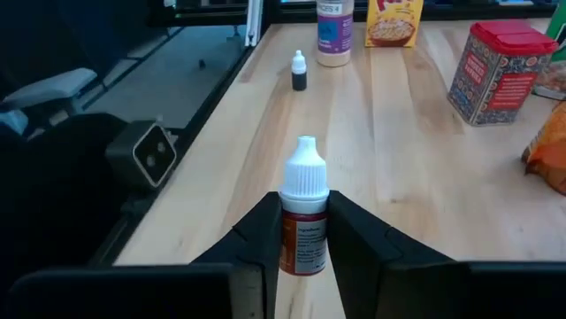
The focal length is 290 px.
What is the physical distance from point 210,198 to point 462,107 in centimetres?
27.0

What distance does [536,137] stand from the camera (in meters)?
0.214

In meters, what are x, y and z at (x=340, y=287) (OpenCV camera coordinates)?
(0.018, 0.040, 0.088)

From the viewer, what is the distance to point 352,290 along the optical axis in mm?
78

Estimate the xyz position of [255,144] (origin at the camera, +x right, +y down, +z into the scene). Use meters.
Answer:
(-0.026, -0.014, 0.294)

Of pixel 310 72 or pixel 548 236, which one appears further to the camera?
pixel 310 72

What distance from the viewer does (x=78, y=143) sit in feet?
1.041

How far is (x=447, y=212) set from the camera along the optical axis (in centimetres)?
21.6

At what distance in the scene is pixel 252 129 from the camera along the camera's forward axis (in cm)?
31.4

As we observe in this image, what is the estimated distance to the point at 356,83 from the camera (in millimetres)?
368

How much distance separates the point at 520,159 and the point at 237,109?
28.4cm

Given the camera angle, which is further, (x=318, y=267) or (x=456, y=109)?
(x=456, y=109)

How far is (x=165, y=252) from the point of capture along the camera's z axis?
211 millimetres

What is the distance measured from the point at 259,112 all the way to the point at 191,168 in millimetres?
108

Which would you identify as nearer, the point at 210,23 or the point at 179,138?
the point at 179,138

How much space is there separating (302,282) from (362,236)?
131mm

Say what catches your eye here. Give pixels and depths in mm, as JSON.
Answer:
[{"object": "little bottle", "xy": [302, 213], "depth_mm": 96}]

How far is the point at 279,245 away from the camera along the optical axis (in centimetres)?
9.3
